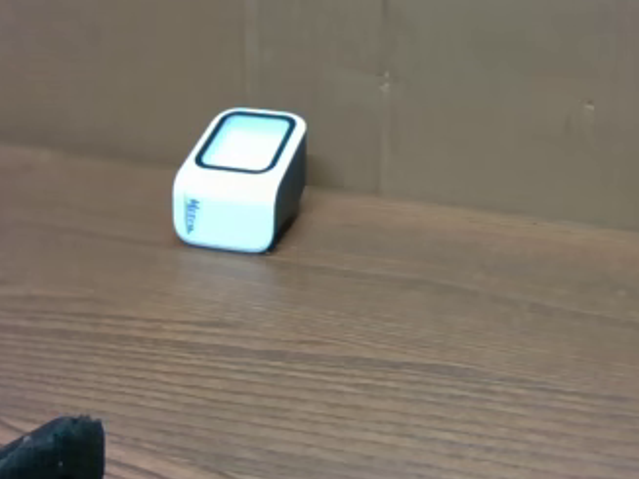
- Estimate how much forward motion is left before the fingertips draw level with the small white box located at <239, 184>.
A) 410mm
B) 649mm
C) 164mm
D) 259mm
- A) 410mm
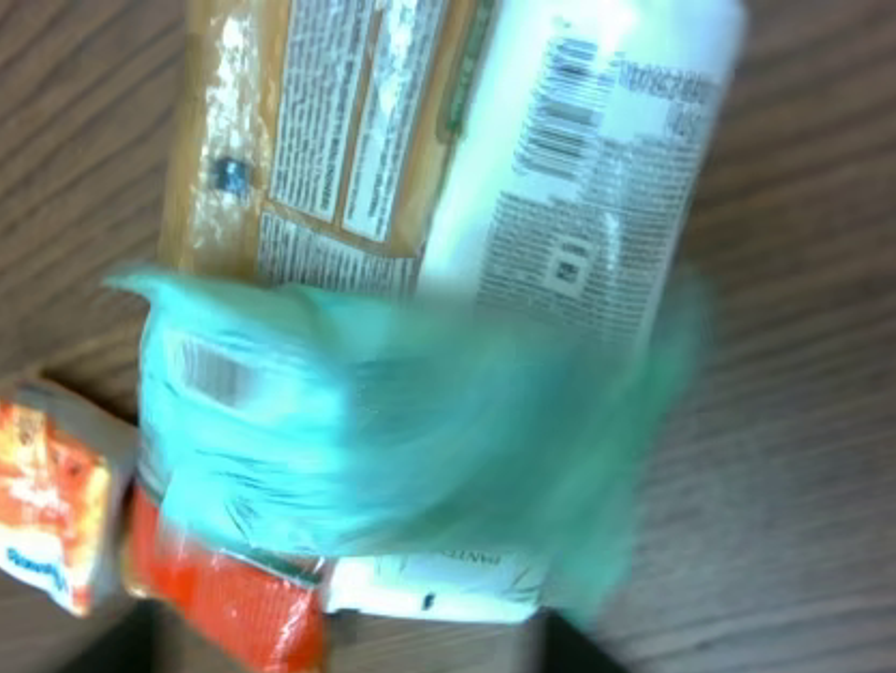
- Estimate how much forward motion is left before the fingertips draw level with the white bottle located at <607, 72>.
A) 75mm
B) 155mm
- A) 75mm
